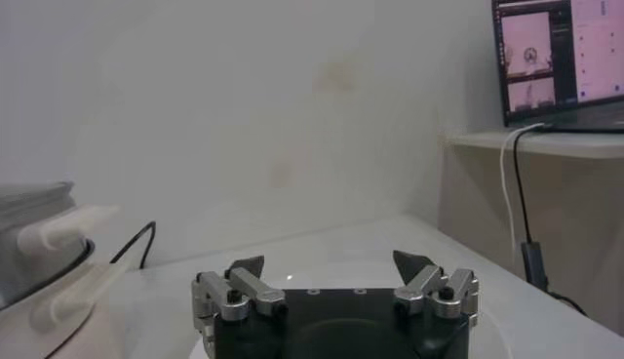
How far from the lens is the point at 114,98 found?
23.81 inches

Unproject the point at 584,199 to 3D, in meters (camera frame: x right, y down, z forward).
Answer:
(0.643, 0.034, 0.758)

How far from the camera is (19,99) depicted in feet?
1.902

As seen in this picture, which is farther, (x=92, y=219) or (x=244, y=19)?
(x=244, y=19)

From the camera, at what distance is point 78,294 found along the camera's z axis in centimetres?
26.6

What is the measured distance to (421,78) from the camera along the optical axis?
69.6 cm

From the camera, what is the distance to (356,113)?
68.6cm

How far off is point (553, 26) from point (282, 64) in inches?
21.61

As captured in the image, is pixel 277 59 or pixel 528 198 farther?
pixel 528 198

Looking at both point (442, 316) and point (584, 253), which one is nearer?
point (442, 316)

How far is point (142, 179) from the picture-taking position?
638 mm

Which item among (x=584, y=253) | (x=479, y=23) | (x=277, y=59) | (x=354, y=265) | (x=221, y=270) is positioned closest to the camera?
(x=354, y=265)

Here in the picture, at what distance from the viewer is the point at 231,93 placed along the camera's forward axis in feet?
2.093

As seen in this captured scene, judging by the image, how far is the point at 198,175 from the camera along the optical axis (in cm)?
65.5

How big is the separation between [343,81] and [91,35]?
481mm

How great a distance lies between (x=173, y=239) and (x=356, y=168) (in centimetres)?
41.6

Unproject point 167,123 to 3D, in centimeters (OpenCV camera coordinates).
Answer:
(-29.0, -12.1, 62.8)

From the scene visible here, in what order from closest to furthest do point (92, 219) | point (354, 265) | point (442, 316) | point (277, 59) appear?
point (442, 316), point (92, 219), point (354, 265), point (277, 59)

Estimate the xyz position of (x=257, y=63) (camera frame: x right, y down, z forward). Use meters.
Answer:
(-0.113, -0.241, 0.636)

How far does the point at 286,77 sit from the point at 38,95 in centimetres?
45.7

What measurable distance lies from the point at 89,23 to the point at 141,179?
0.296 meters

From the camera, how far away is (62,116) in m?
0.595

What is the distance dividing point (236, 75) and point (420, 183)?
46.3 cm
